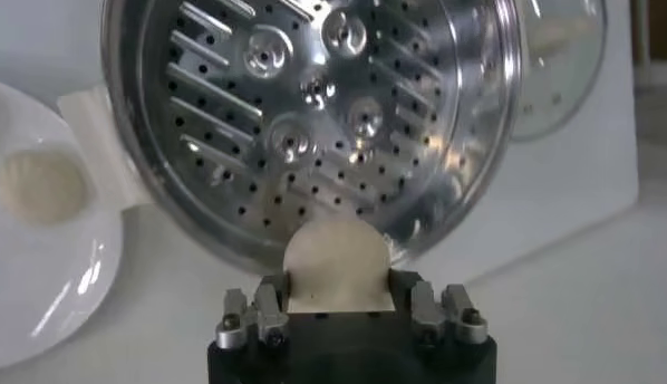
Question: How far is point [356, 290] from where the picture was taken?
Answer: approx. 23.6 centimeters

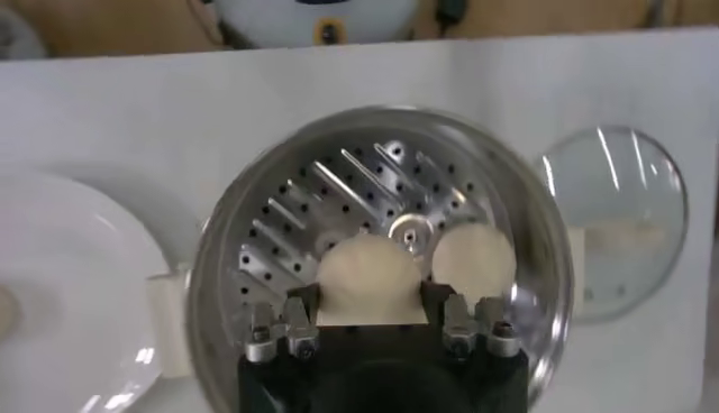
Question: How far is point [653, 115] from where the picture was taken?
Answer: approx. 53.1 centimeters

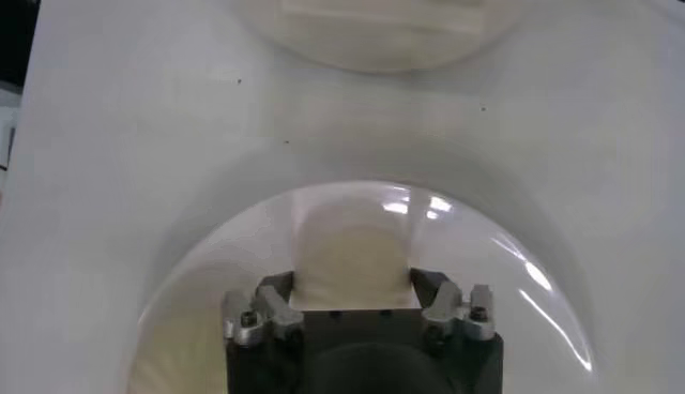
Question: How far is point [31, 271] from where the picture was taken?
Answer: approx. 24.9 centimeters

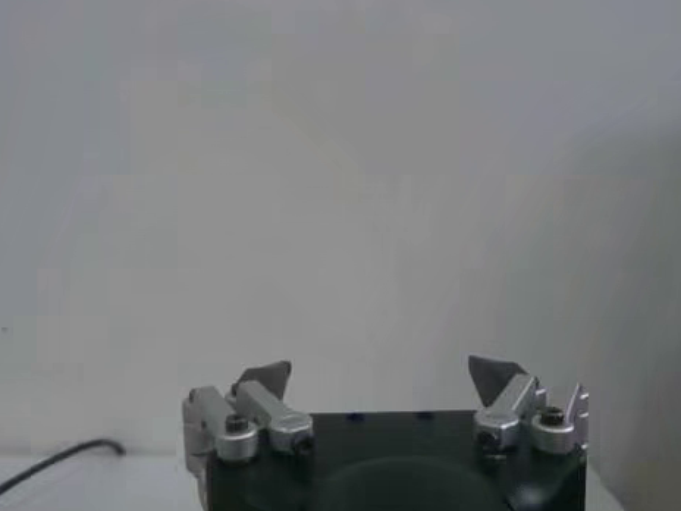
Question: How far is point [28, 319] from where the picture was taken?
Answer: approx. 52.7 centimeters

